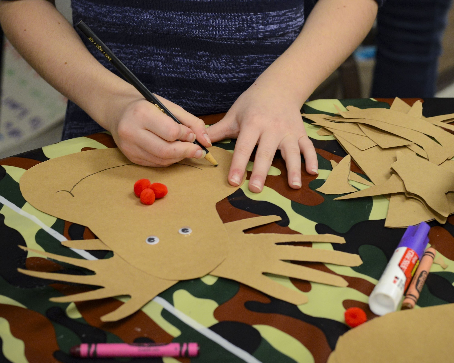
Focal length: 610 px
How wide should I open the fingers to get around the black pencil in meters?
0.007

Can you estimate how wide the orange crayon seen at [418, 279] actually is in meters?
0.009

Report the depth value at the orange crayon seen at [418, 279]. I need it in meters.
0.438

